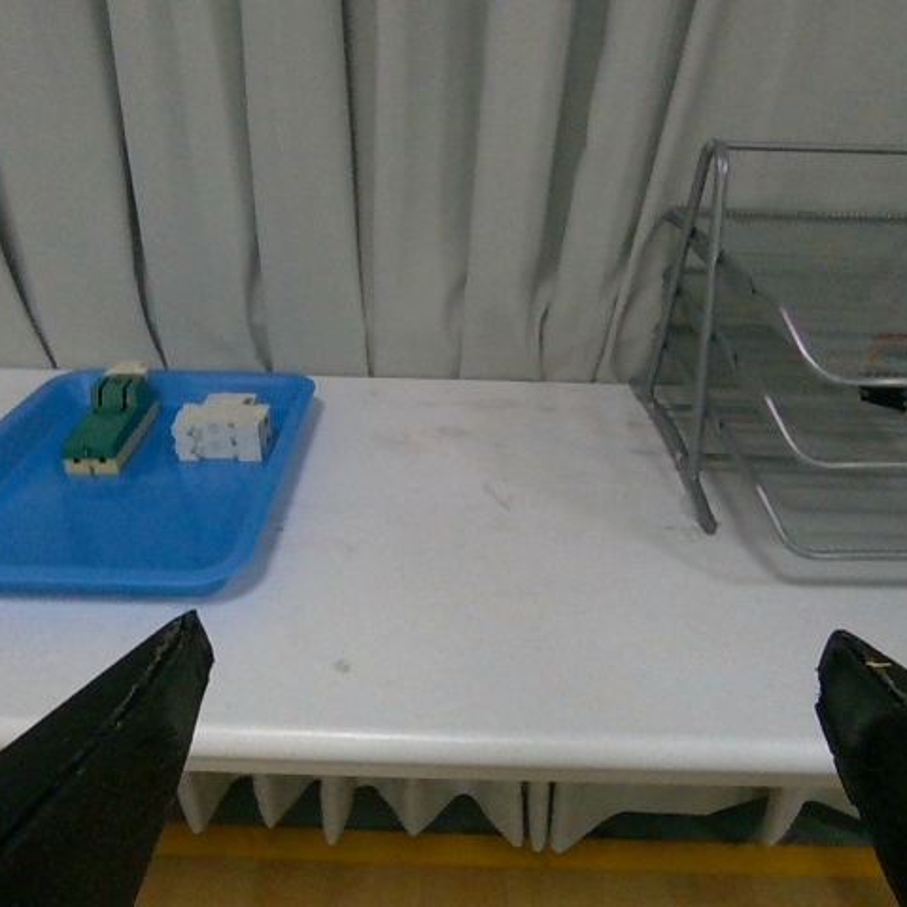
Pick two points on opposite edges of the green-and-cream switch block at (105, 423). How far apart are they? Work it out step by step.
True span ≈ 5.7 cm
Opposite edges: (85, 413), (141, 441)
Span in the image = √((141 - 85)² + (441 - 413)²) = 63 px
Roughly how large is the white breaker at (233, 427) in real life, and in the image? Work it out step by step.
True span ≈ 8.2 cm
Opposite edges: (172, 427), (271, 427)
Span in the image = 271 - 172 = 99 px
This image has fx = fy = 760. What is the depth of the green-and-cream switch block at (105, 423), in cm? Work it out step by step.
Depth = focal length × true span / span in the image = 760 × 5.7 / 63 = 68.8 cm
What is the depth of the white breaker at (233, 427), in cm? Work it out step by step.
Depth = focal length × true span / span in the image = 760 × 8.2 / 99 = 62.9 cm
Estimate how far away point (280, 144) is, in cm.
65.8
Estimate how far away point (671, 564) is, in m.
0.54
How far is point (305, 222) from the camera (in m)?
0.70
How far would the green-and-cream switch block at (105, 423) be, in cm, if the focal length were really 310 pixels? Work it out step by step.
Depth = focal length × true span / span in the image = 310 × 5.7 / 63 = 28.0 cm
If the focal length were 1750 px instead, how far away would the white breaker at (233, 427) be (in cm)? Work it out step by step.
Depth = focal length × true span / span in the image = 1750 × 8.2 / 99 = 144.9 cm
